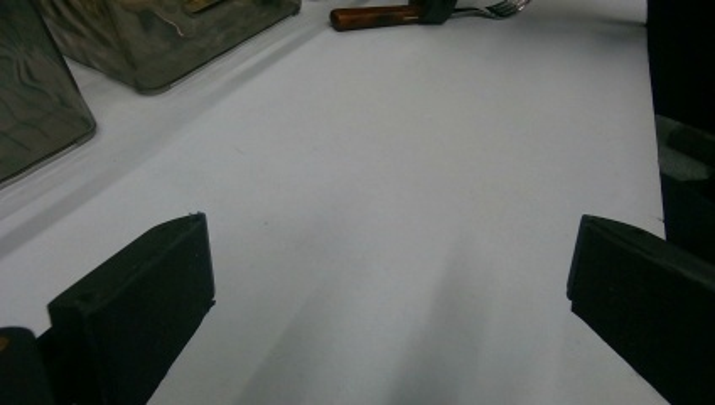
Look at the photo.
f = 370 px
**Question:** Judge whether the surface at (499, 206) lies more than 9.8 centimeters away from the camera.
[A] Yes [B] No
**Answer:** A

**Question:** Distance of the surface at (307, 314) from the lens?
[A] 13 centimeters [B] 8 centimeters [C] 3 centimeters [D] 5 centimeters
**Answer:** A

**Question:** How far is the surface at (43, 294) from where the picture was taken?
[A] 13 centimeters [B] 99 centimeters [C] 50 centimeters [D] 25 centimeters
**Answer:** A

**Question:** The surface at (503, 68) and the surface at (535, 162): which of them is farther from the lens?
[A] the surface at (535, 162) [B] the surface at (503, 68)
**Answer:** B

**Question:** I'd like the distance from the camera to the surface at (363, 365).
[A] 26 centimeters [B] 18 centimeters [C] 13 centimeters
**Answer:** C

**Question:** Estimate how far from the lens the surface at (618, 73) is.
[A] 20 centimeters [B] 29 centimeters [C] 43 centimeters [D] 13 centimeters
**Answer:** B

